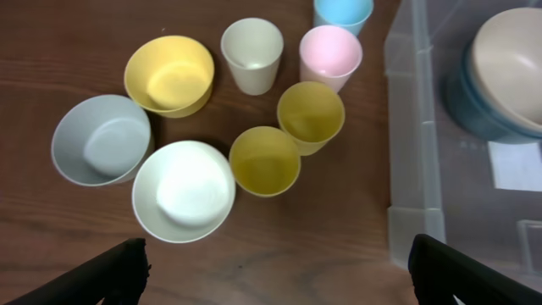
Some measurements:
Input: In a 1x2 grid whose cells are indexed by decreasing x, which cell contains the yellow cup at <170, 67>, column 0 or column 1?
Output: column 1
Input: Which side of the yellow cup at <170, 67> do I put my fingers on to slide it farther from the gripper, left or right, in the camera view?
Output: right
